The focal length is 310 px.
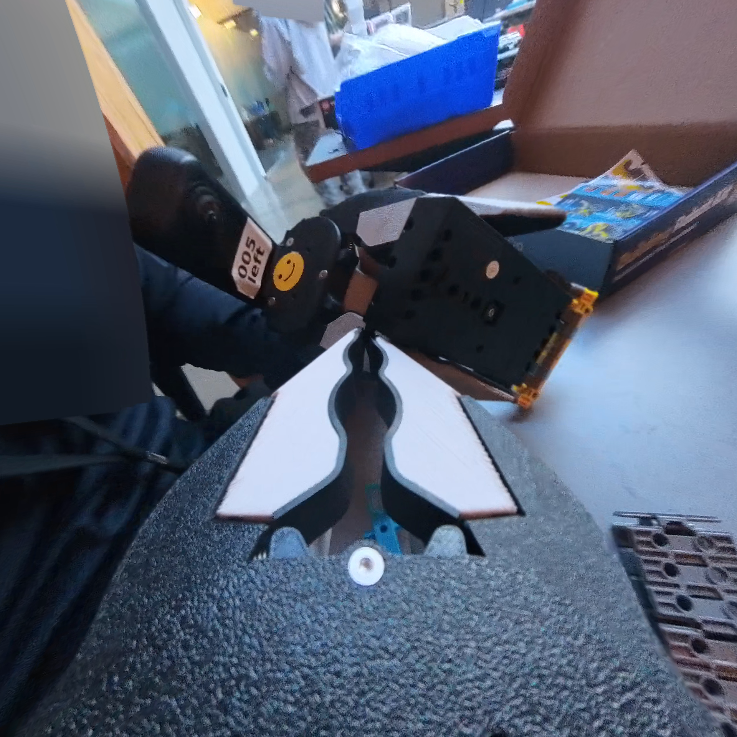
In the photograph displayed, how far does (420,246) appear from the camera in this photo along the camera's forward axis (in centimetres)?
12.4

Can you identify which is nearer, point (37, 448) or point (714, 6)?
point (37, 448)

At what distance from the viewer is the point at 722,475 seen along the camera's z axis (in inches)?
6.57

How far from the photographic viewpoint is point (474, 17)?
2.410 meters

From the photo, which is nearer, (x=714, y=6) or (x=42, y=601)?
(x=42, y=601)

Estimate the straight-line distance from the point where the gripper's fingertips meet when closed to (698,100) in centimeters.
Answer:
46.8

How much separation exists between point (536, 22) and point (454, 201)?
0.549 m

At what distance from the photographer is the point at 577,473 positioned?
18.6 cm

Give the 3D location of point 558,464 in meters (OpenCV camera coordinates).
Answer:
(0.118, 0.060, 0.192)

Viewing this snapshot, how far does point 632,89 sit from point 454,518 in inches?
22.07

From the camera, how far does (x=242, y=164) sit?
420.3 cm

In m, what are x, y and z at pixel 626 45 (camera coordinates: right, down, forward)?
(0.310, -0.389, 0.372)

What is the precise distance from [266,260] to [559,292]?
6.78 inches

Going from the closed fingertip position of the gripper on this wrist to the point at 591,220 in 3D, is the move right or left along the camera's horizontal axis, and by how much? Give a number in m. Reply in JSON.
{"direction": "right", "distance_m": 0.251}

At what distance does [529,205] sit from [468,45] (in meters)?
0.606

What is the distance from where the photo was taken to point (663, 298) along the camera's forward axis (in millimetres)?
258

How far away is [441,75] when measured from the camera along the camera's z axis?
0.536 meters

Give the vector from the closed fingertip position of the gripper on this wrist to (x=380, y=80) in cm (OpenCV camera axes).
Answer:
(2.0, -47.8, 37.5)

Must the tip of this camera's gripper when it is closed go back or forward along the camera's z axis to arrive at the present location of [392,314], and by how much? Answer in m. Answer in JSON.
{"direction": "back", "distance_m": 0.020}

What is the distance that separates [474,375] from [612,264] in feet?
0.673

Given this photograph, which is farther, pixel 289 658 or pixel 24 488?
pixel 24 488

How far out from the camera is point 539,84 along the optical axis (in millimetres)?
460

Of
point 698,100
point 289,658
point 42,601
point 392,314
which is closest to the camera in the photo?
point 289,658

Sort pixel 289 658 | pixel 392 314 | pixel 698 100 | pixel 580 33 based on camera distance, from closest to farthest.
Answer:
pixel 289 658
pixel 392 314
pixel 698 100
pixel 580 33

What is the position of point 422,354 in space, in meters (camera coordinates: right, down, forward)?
(0.024, -0.006, 0.138)

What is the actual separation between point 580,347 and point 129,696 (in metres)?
0.294

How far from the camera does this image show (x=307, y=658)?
0.042 m
